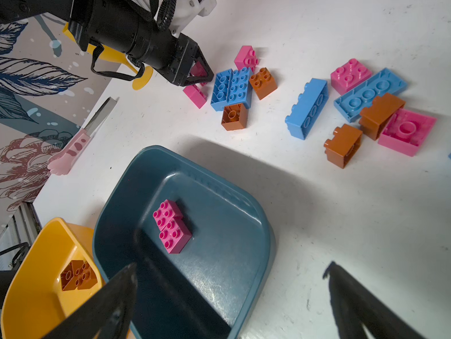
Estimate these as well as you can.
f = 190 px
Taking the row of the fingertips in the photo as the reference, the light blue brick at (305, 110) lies above it.
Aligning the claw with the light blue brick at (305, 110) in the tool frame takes 0.089 m right and 0.037 m up.
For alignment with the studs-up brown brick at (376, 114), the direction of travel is right.
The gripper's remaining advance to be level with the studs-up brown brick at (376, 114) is 0.128 m.
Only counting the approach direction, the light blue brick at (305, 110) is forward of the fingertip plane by 0.169 m.
